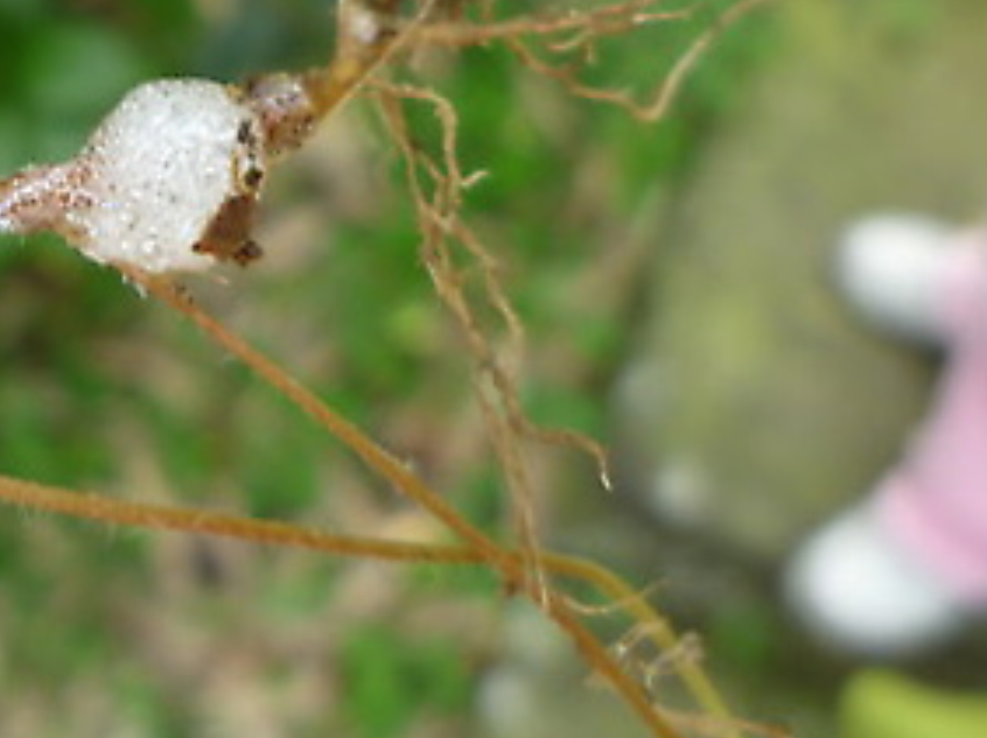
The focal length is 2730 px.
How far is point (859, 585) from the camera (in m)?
1.311
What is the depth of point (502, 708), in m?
1.385
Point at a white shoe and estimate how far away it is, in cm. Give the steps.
Pixel: (869, 592)
Edge pixels: (796, 554), (953, 634)
Size in pixels = √((953 - 796)² + (634 - 554)²) = 176 px
Actual size ≈ 8.5 cm
Distance = focal length × actual size / size in pixels = 2730 × 8.5 / 176 = 131.8 cm
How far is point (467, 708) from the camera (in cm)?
139.4
